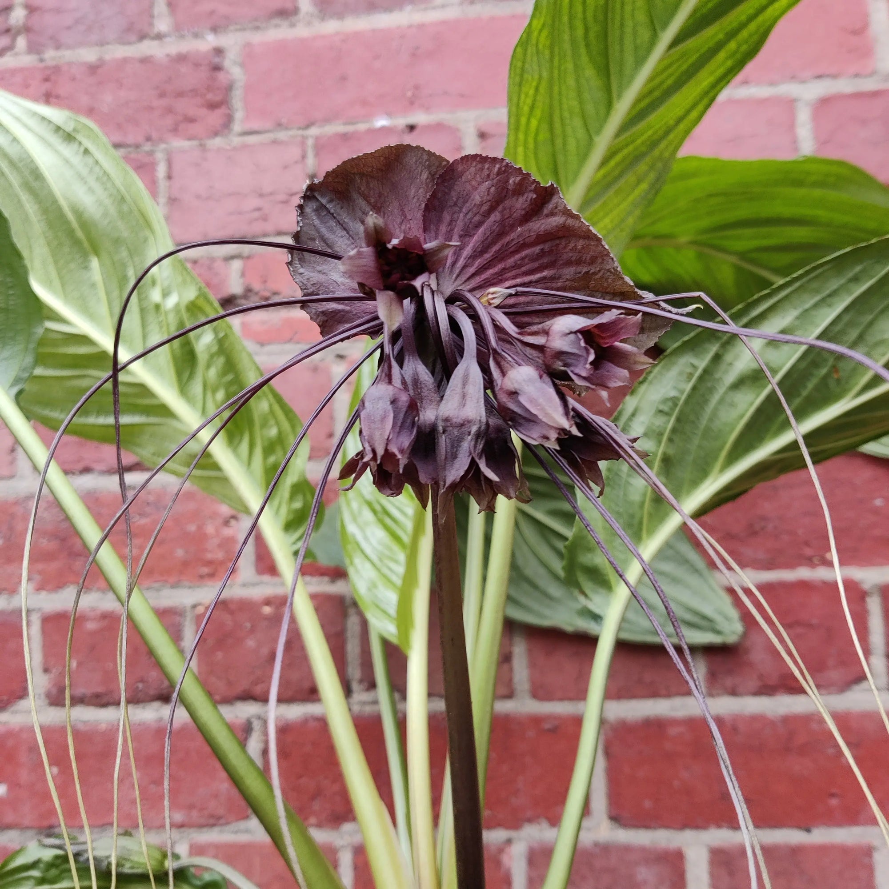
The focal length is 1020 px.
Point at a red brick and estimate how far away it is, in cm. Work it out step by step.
Position in the image: (379, 72)
Edges: (246, 90), (510, 53)
Span in pixels = √((510 − 246)² + (90 − 53)²) = 267 px
Real span ≈ 22.5 cm
Distance from the camera = focal length × real span / span in pixels = 1020 × 22.5 / 267 = 86.0 cm
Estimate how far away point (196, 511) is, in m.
0.85
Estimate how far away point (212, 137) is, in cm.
87.7
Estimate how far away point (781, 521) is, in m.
0.79
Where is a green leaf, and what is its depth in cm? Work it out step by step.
Position in the image: (378, 541)
Edges: (362, 365), (402, 648)
Span in pixels = √((402 − 362)² + (648 − 365)²) = 286 px
Real span ≈ 18.4 cm
Distance from the camera = focal length × real span / span in pixels = 1020 × 18.4 / 286 = 65.6 cm
